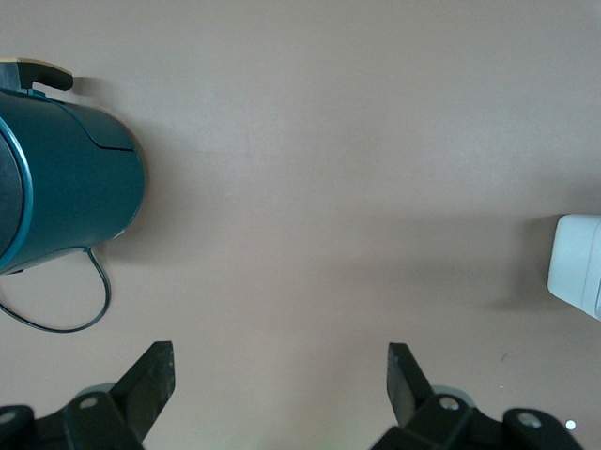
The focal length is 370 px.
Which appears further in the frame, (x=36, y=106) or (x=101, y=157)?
(x=101, y=157)

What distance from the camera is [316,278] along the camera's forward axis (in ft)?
2.068

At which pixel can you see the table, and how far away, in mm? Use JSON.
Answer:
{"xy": [280, 361], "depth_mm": 656}

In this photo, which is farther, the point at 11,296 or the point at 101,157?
the point at 11,296

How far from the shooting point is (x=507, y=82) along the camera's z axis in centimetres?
57.4

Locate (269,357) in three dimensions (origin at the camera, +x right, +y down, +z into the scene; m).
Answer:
(-0.060, 0.232, 0.656)

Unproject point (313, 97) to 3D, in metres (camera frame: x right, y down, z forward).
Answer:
(0.016, -0.212, 0.582)

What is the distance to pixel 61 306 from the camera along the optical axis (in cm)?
64.4

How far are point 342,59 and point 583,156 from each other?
0.425 meters

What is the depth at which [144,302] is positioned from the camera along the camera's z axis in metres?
0.642

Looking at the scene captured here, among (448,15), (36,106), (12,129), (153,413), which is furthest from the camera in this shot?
(448,15)

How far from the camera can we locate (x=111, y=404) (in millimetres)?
105

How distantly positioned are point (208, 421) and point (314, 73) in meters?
0.648

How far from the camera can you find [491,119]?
58.4 cm

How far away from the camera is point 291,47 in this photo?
1.872 feet

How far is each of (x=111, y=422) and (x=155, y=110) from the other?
1.915 ft

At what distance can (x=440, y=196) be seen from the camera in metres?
0.605

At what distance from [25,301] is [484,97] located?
857 mm
